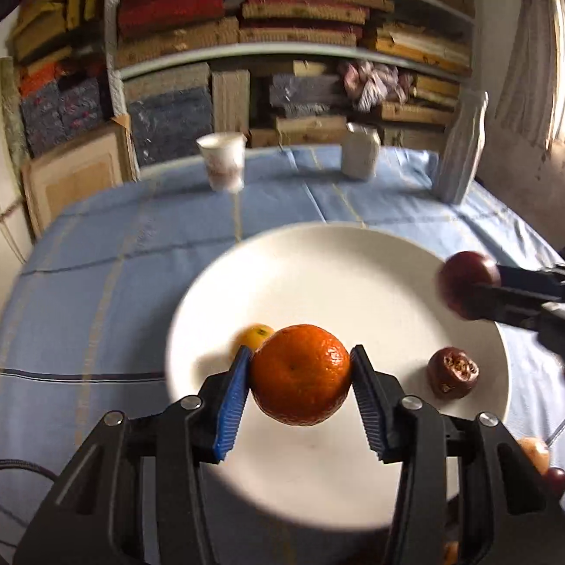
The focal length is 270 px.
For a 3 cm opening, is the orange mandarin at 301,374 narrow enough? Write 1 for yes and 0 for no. 0
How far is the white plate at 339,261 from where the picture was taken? 25.9 cm
